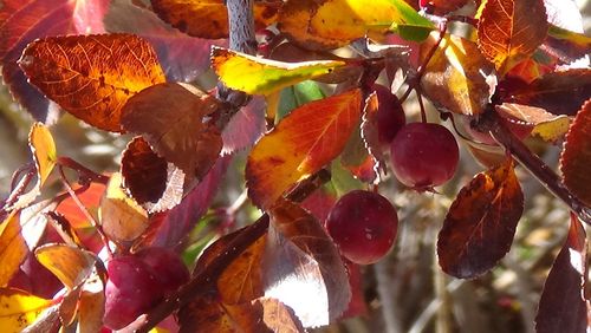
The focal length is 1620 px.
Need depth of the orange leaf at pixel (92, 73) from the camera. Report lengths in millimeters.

I'd estimate 302 millimeters.

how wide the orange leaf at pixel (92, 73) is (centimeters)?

Roughly 1.6 centimeters.

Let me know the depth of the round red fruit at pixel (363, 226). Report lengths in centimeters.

Somewhere near 32.4 centimeters.

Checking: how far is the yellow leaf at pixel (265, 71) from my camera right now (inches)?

It's 11.2 inches away.

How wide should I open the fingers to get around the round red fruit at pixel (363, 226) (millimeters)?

14 millimeters or so.

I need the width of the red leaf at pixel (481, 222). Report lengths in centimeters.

1.3 centimeters, roughly.

